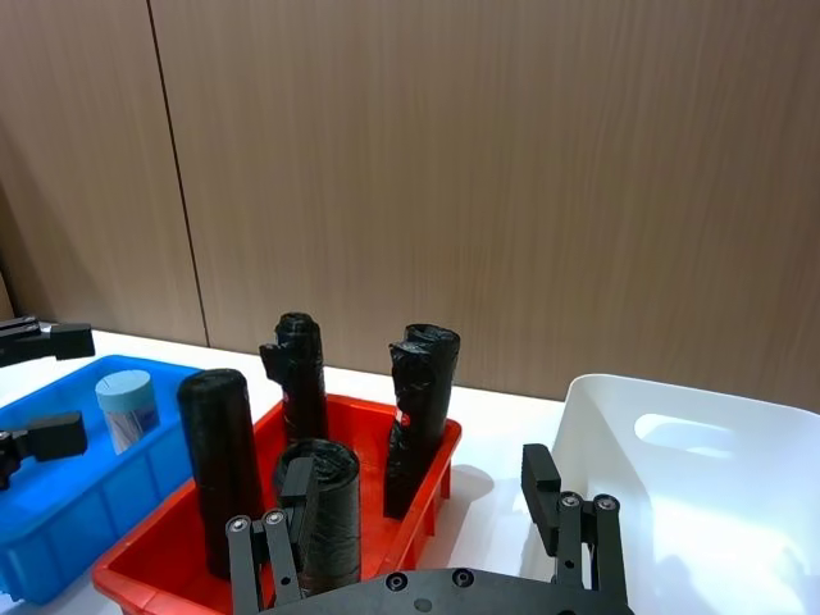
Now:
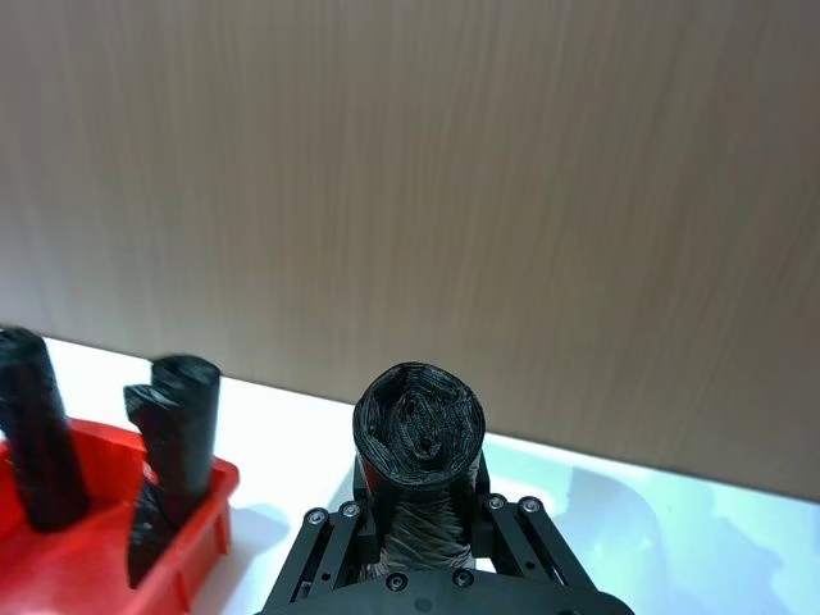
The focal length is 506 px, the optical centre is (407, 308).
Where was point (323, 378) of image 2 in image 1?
[489, 372]
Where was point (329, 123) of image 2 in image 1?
[500, 151]
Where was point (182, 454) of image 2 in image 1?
[432, 398]
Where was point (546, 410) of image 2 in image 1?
[702, 387]
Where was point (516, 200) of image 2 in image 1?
[665, 197]
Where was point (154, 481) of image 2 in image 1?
[405, 423]
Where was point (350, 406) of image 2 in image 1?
[514, 396]
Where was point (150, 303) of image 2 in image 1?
[340, 316]
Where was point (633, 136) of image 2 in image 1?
[769, 131]
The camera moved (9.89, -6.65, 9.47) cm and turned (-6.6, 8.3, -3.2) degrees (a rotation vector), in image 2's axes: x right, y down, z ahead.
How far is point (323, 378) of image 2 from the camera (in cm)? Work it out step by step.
In image 1: (489, 372)
Lens distortion: small
With the camera's turn undone = (489, 372) rotated by (6.6, -8.3, 3.2) degrees = (413, 315)
Shift in x = 413 - 323 = 90 px
Pixels from centre = 413 - 407 = 6 px
Depth = (focal length * move right - pixels from centre * move ahead) / shift = (506 * 9.89 - 6 * 9.47) / 90 = (5004.34 - 56.82) / 90 = 4947.52 / 90 = 55.0 cm
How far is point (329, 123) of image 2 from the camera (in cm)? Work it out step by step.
In image 1: (500, 151)
Lens distortion: small
With the camera's turn undone = (500, 151) rotated by (6.6, -8.3, 3.2) degrees = (438, 91)
Shift in x = 438 - 329 = 109 px
Pixels from centre = 438 - 407 = 31 px
Depth = (focal length * move right - pixels from centre * move ahead) / shift = (506 * 9.89 - 31 * 9.47) / 109 = (5004.34 - 293.57) / 109 = 4710.77 / 109 = 43.2 cm
